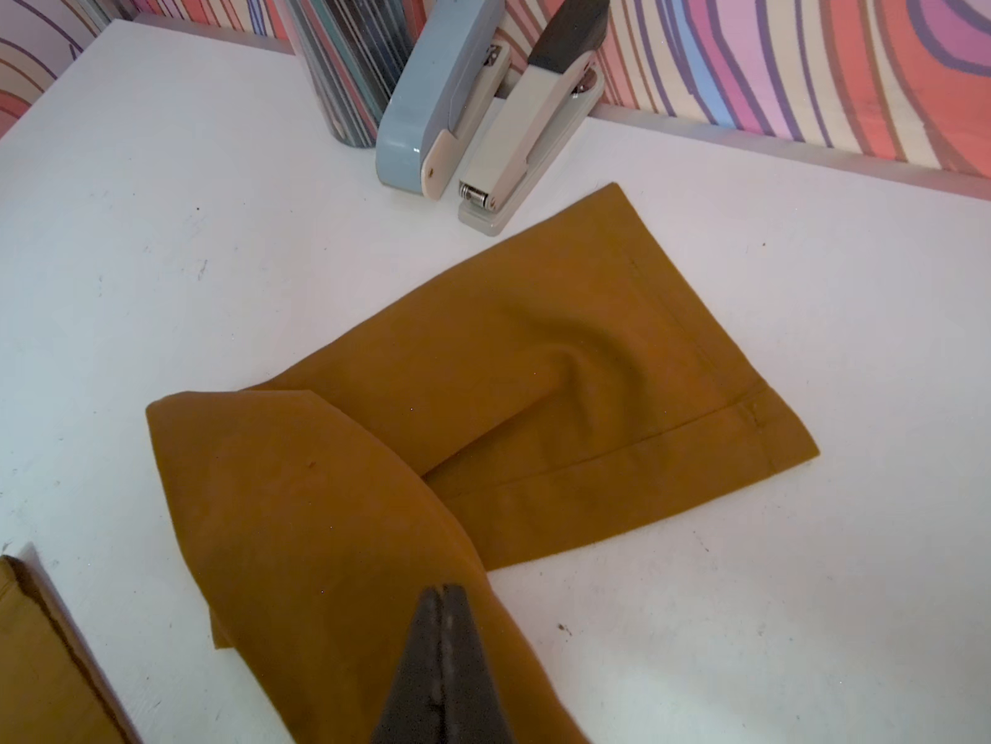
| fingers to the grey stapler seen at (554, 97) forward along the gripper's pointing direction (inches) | 9.8 |
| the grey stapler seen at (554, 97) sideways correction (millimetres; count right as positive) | 64 |
